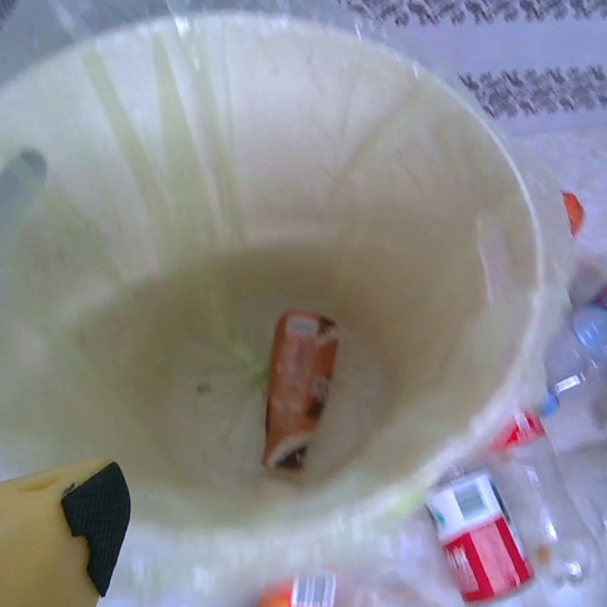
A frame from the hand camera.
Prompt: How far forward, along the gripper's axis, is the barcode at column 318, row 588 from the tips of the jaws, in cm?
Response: Approximately 16.7 cm.

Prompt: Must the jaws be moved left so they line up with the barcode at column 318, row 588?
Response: yes

